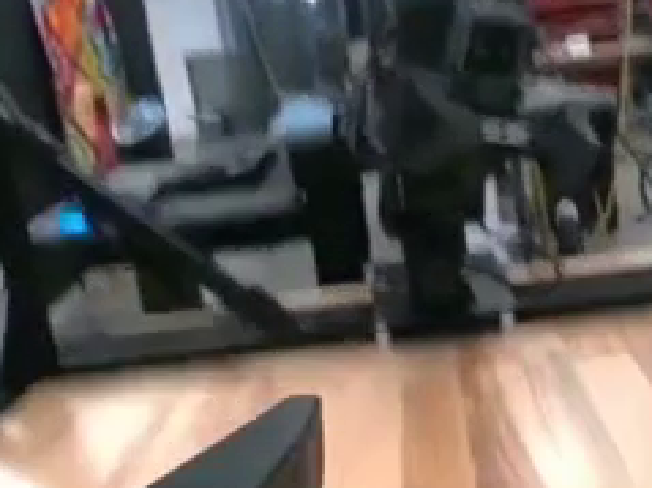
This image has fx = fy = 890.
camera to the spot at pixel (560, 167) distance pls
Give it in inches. 23.3 inches
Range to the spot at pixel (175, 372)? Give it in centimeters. 71.4 centimeters
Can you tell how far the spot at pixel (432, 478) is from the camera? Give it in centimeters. 48.9 centimeters
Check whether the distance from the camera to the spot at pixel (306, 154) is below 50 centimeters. no
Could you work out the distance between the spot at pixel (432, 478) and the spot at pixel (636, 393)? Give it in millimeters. 157 millimeters
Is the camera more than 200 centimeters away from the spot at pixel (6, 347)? no
